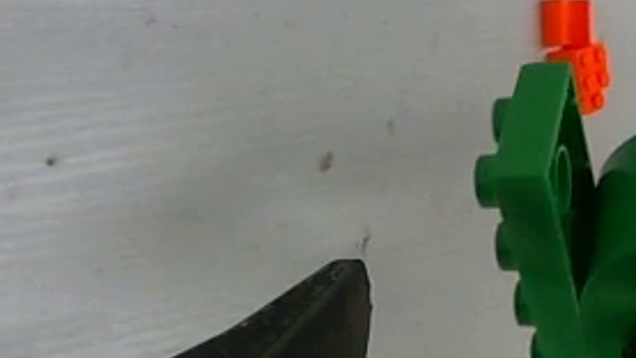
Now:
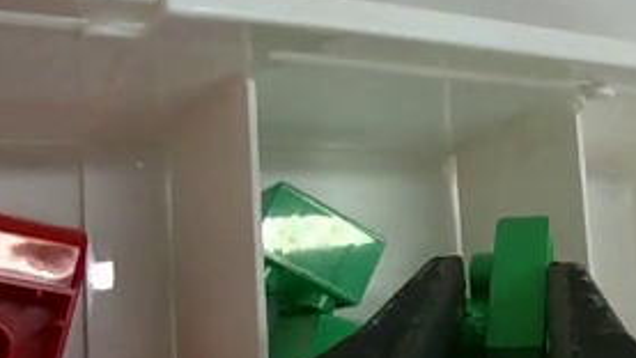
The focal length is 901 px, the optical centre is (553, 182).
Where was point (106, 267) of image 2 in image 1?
out of view
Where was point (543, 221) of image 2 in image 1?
moved
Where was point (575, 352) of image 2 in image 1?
on the gripper
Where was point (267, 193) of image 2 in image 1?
out of view
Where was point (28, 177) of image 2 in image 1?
out of view
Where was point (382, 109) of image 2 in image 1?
out of view
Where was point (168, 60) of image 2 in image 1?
out of view
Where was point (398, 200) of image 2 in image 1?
out of view
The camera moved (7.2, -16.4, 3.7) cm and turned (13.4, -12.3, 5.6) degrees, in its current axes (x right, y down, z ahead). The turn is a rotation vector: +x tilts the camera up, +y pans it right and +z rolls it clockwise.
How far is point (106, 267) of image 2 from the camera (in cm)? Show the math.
Same point in image 1: out of view, so can't triangulate
Depth by eye ≈ 22.0 cm
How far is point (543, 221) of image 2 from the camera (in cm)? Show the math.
Same point in image 1: it moved, so can't triangulate
Depth by eye ≈ 15.4 cm
